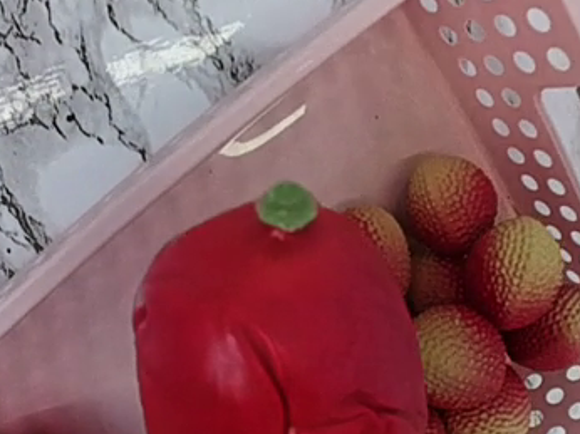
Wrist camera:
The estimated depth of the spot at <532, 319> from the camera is 189 millimetres.
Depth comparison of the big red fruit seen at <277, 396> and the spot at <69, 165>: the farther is the spot at <69, 165>.
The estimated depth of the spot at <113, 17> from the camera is 184 millimetres.
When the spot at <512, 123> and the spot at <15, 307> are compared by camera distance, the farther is the spot at <512, 123>.
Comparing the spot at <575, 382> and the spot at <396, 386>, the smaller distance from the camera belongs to the spot at <396, 386>.
